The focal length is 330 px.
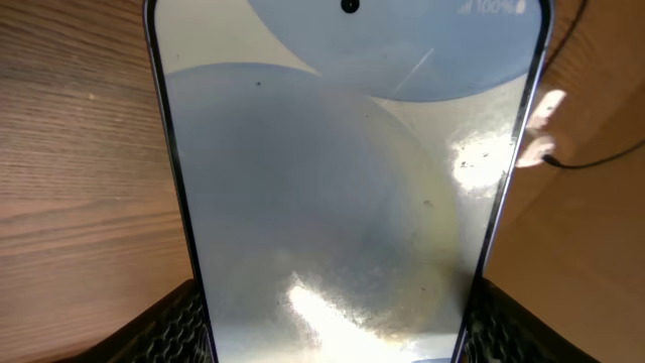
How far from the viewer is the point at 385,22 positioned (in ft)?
0.213

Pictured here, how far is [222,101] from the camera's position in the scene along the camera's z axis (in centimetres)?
7.1

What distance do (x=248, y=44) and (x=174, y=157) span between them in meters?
0.030

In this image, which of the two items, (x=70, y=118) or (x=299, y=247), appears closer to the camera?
(x=299, y=247)

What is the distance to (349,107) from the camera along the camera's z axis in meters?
0.072

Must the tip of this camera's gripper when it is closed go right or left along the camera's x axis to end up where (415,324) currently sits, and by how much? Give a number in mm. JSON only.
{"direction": "right", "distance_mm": 28}

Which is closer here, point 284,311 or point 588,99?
point 284,311

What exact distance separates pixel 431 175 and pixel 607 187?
0.892 meters

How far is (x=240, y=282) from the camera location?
0.291 feet

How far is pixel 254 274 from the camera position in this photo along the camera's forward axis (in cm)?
8.8

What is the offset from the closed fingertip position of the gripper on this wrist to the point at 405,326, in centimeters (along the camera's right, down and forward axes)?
(2.5, 0.8, 0.1)

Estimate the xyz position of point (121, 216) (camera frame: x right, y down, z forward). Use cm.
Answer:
(-15.6, 2.6, 25.1)

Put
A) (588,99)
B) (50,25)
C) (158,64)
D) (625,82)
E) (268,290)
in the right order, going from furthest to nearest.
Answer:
(625,82)
(588,99)
(50,25)
(268,290)
(158,64)

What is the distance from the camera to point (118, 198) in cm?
24.0

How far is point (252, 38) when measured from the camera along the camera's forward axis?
66mm

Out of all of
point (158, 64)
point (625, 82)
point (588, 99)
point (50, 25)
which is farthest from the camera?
point (625, 82)

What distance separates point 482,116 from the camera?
0.072 metres

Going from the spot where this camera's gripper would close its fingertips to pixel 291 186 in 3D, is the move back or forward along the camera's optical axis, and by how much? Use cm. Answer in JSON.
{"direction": "back", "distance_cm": 1.7}

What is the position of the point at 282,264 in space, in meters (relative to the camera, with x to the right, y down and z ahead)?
(-0.011, 0.022, 0.087)

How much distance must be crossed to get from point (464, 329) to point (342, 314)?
0.037 meters

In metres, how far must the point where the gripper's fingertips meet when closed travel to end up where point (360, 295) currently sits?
0.012

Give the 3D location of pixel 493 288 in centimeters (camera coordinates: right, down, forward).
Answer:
(4.4, 2.7, 8.4)

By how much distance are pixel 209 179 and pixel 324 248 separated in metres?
0.033

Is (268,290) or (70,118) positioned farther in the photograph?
(70,118)

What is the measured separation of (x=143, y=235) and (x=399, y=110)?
270 millimetres

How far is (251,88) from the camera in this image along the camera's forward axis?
0.070 m

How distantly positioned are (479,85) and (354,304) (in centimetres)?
6.4
